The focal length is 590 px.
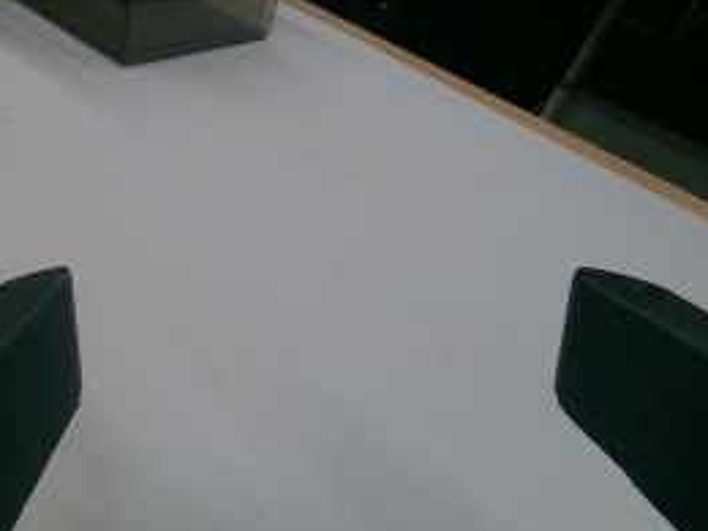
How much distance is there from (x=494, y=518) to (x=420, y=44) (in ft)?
6.393

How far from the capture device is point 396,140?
350 mm

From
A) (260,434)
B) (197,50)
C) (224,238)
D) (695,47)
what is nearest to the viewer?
(260,434)

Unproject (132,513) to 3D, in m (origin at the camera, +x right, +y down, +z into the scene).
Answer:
(-0.052, 0.059, 0.134)

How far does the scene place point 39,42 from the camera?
0.299 metres

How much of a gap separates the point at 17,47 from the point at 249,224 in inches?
6.79

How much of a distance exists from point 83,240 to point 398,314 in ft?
0.388

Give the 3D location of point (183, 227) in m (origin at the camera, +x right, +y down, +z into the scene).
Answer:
(-0.066, -0.015, 0.221)

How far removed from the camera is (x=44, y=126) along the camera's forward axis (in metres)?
0.240

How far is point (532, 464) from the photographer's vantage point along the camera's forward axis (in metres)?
0.195

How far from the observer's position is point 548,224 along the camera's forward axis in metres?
0.330

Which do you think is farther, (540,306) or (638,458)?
(540,306)

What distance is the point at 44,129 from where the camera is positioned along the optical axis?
239 millimetres

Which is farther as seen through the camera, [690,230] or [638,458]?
[690,230]

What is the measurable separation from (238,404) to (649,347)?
0.114 meters

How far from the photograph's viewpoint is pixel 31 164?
0.218m

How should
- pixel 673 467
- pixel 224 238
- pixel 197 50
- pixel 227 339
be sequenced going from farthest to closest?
pixel 197 50
pixel 224 238
pixel 227 339
pixel 673 467

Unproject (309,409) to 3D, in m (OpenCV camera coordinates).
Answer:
(-0.014, 0.043, 0.177)

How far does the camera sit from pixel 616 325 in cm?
9.3

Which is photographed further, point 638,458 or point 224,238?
point 224,238

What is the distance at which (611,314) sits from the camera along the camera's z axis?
0.094 meters

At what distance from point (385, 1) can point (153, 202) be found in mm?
1949
